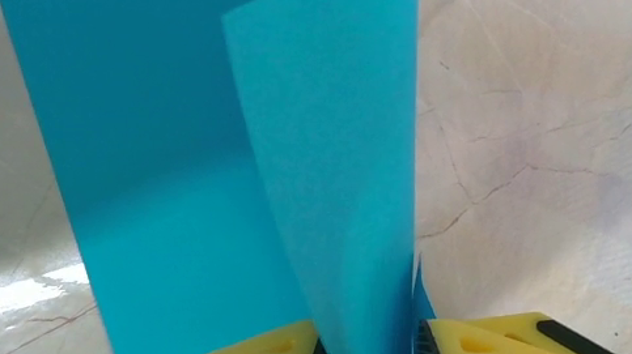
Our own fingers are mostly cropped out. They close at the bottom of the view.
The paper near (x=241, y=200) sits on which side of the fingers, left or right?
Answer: Looks like left.
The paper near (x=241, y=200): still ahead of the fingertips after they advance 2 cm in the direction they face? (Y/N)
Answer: Y
